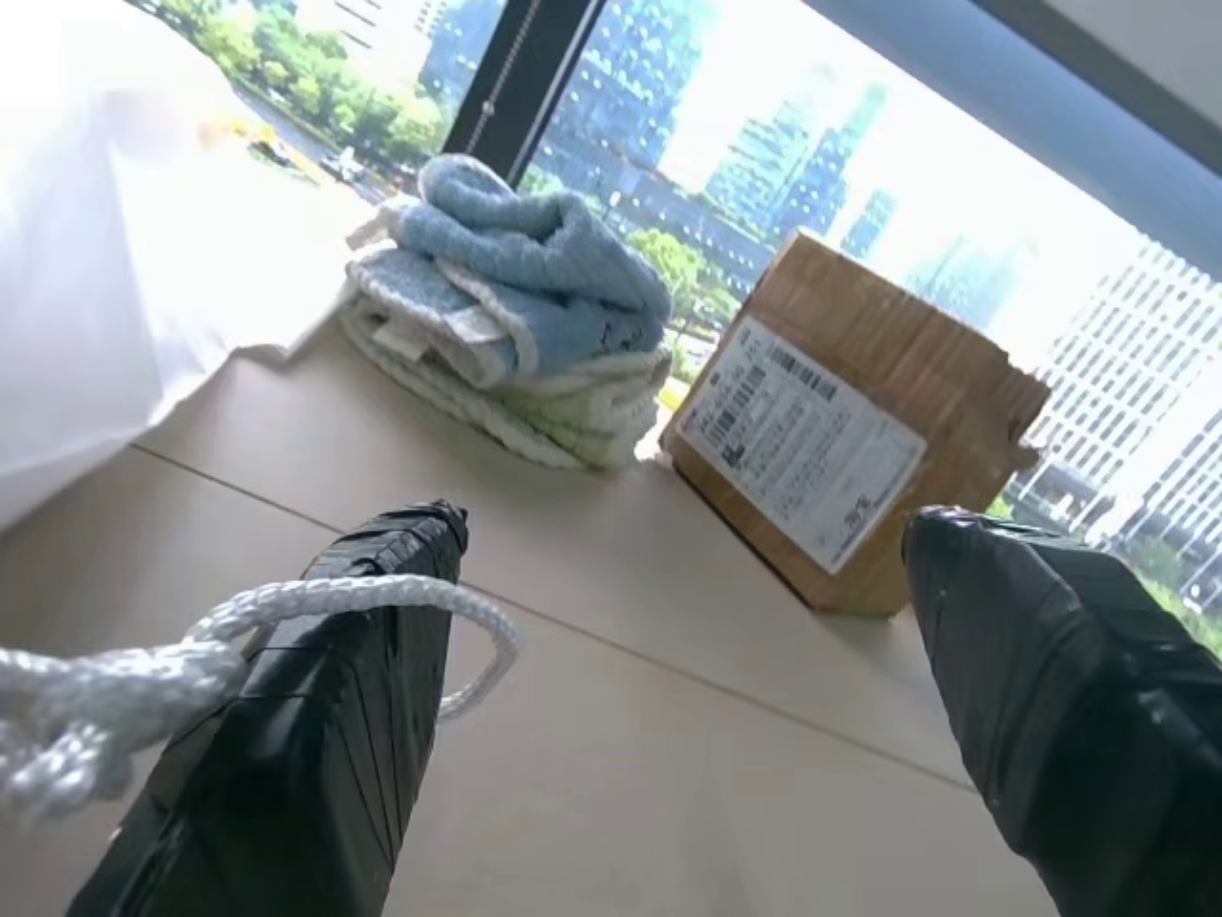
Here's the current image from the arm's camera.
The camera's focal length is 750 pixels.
### Wider than 0.04 meters? I mean the white shipping label. Answer yes or no.
yes

### Distance of the brown cardboard box from the lens (m)?
about 0.334 meters

### Estimate how far the white shipping label at x=821, y=459 lies from the brown cardboard box at x=846, y=409 in the physical scene. In m, please.
about 0.025 meters

